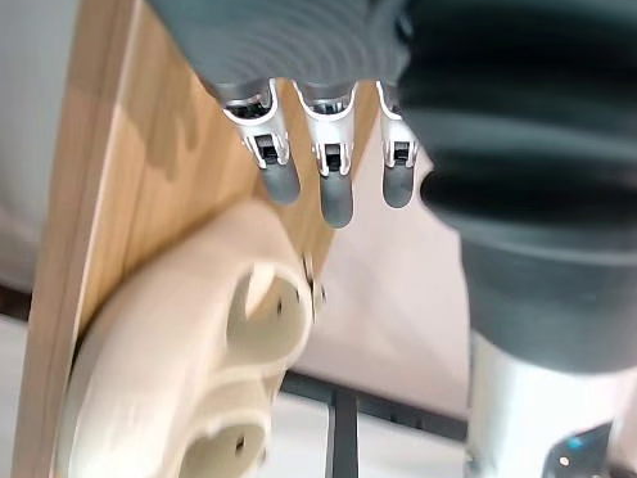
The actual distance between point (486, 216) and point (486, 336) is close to twenty-four millimetres.
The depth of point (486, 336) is sixty-five millimetres.
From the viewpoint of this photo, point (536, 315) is fifty-seven millimetres away.
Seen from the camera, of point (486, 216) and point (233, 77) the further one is point (233, 77).
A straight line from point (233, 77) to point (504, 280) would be sixty-two millimetres long.
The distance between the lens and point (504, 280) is fifty-eight millimetres.
